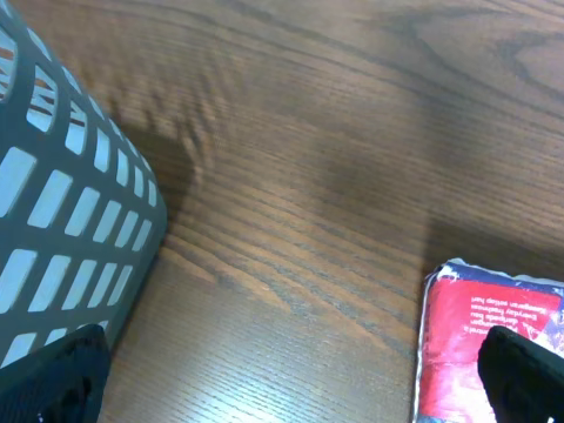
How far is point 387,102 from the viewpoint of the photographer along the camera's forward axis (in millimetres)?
307

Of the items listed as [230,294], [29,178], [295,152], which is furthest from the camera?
[295,152]

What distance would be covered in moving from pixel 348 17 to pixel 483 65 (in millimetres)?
121

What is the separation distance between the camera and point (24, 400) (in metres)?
0.069

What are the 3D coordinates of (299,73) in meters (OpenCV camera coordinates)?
(0.015, -0.117, 0.325)

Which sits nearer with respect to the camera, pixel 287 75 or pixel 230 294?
pixel 230 294

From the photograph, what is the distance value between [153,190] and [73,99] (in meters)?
0.103

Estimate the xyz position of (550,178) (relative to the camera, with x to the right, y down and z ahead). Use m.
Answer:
(0.198, -0.025, 0.274)

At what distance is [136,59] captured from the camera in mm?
352

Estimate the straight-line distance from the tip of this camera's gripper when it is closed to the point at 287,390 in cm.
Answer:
19.1

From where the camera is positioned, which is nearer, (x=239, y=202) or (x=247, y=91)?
(x=239, y=202)

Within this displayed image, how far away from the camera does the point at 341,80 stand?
1.042 ft

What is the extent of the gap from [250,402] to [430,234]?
0.175 metres

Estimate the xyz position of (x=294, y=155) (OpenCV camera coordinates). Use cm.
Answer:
(1.0, -4.5, 30.6)

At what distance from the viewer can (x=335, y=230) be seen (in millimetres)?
286

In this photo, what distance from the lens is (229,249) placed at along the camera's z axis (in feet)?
0.965

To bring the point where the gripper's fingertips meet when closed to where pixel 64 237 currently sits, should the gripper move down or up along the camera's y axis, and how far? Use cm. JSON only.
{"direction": "up", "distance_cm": 2.2}

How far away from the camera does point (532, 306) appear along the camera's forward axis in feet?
0.668

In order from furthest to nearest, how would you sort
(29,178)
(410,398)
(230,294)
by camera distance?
1. (230,294)
2. (410,398)
3. (29,178)

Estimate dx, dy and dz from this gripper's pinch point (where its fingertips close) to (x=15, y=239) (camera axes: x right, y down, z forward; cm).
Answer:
(-10.3, -2.4, 5.2)

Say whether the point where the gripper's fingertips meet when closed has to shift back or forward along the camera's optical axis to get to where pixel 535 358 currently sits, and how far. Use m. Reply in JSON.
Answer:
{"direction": "back", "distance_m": 0.022}

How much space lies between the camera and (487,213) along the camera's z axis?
0.899 feet

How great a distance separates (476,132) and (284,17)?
193mm

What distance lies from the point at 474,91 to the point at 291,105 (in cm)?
14.6

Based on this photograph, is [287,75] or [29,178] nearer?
[29,178]

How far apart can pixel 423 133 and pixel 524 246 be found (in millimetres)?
110

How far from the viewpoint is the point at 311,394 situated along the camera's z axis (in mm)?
260
